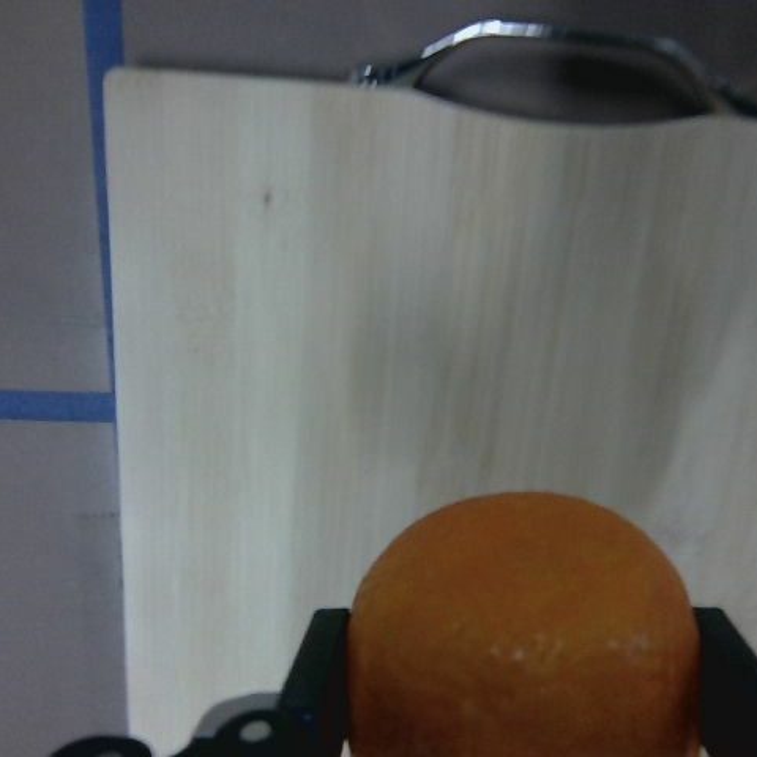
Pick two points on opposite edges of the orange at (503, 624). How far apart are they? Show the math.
True span ≈ 6.3 cm
Opposite edges: (350, 624), (694, 624)
Span in pixels = 694 − 350 = 344 px
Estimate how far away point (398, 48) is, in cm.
20.0
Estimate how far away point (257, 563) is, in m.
0.24
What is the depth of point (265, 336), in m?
0.22
